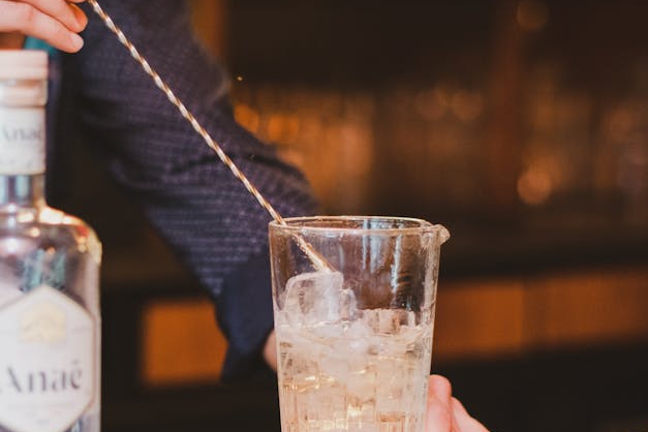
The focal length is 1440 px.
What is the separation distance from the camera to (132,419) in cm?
261

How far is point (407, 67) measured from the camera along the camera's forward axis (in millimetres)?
3490

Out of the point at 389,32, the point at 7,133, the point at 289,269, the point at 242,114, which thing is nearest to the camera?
the point at 7,133

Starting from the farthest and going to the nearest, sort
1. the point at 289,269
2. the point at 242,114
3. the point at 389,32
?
the point at 389,32 > the point at 242,114 > the point at 289,269

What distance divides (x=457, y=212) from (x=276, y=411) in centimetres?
83

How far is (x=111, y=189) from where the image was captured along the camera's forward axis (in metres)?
3.03

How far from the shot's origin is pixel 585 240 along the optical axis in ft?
10.2

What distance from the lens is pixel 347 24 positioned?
3481mm

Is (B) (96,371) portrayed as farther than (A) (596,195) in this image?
No

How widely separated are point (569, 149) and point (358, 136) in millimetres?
682

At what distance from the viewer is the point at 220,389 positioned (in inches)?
106

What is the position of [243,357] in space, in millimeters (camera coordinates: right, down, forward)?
(-78, 136, 1388)

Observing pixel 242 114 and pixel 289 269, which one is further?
pixel 242 114

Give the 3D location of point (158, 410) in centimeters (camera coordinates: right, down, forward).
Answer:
(-30, 36, 263)

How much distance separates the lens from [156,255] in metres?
2.78

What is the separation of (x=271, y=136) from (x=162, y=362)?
618mm

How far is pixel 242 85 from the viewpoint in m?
3.17

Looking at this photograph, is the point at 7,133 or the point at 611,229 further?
the point at 611,229

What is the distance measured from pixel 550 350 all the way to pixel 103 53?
1.74 metres

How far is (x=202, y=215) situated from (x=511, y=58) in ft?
6.06

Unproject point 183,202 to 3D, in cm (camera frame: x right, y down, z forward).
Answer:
(-15, -1, 153)

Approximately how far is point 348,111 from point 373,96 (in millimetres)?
160

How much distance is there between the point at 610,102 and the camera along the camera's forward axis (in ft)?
11.9
